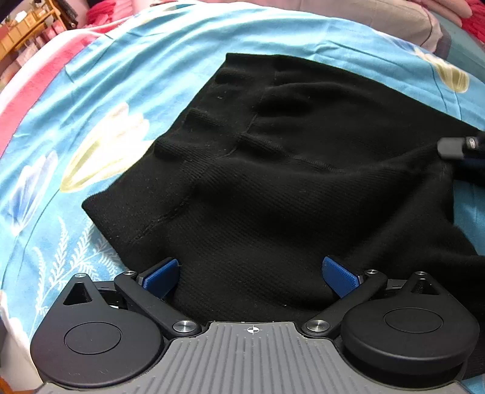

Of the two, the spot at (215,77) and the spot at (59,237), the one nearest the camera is the spot at (59,237).
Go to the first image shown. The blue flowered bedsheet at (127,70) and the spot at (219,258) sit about 33.2 centimeters from each other.
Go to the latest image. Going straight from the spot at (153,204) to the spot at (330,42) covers 32.5 centimeters.
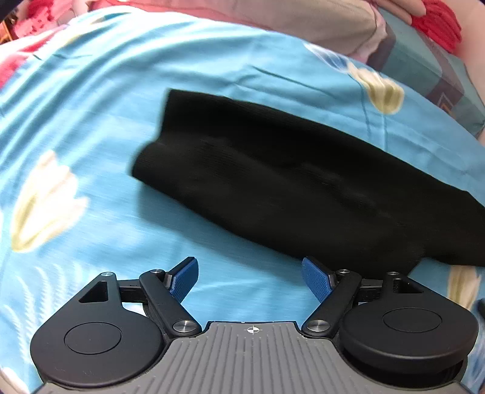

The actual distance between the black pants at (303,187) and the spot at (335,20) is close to 72.4 centimeters.
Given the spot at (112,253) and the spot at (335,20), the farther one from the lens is the spot at (335,20).
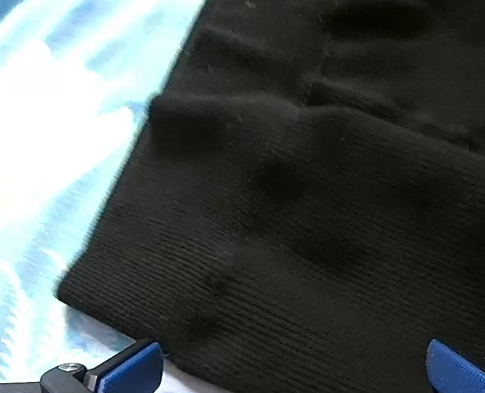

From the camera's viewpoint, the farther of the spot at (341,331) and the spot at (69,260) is the spot at (69,260).
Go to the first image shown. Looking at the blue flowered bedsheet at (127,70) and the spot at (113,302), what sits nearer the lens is the spot at (113,302).
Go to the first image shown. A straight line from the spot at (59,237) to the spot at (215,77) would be 25.4 centimeters long.
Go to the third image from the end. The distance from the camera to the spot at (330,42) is 25.7 centimeters.
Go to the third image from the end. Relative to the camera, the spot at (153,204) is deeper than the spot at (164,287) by 5.4 centimeters.
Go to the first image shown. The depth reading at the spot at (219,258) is 15.2 centimeters.
